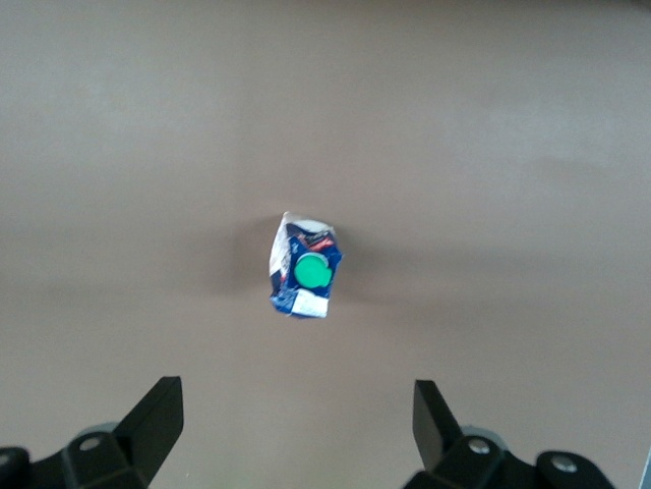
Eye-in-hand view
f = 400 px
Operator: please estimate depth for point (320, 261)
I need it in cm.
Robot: 39.3 centimeters.
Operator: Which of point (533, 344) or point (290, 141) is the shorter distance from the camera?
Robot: Point (290, 141).
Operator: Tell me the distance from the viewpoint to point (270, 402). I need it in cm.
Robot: 63.4 centimeters.
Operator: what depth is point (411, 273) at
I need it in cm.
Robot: 60.2 centimeters.
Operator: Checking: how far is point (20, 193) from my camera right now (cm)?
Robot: 54.0 centimeters.
